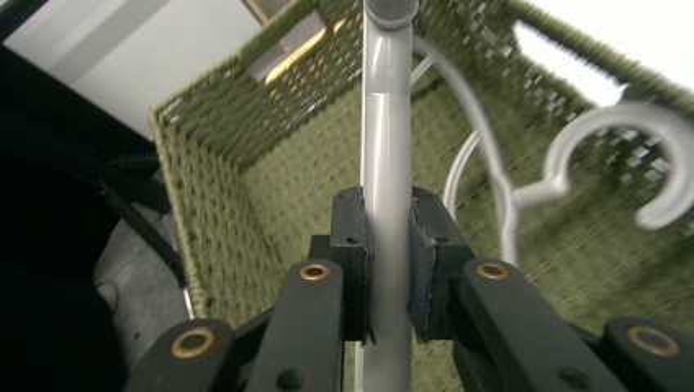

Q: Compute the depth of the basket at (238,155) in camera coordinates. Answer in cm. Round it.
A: Approx. 38cm
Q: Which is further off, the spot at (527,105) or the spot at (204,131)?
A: The spot at (204,131)
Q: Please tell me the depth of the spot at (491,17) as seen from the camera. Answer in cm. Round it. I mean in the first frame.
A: Approx. 23cm
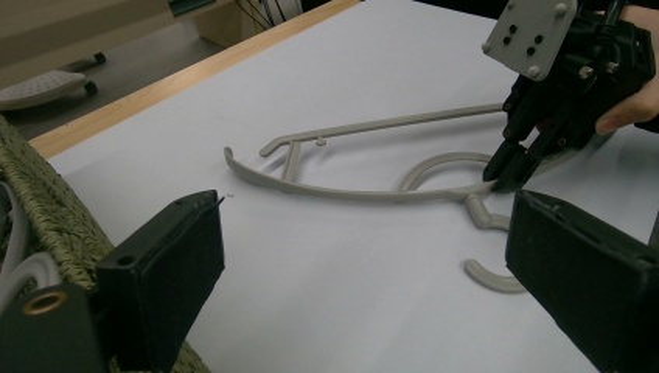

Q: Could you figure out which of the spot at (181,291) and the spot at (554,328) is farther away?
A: The spot at (554,328)
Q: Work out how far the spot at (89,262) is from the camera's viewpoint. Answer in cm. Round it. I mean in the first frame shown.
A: Approx. 113cm
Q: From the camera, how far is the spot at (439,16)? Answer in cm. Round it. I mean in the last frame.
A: Approx. 56cm
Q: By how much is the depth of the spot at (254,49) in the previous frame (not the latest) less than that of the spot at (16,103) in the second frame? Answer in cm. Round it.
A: 109cm
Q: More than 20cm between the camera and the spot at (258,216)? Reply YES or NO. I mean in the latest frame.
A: YES
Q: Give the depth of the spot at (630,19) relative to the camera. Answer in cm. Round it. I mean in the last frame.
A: Approx. 23cm
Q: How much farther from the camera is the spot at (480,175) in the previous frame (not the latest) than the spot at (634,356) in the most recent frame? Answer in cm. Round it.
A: 22cm
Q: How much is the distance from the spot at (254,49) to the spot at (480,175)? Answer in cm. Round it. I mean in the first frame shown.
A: Approx. 22cm
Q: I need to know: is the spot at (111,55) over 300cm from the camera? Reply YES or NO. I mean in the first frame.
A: NO
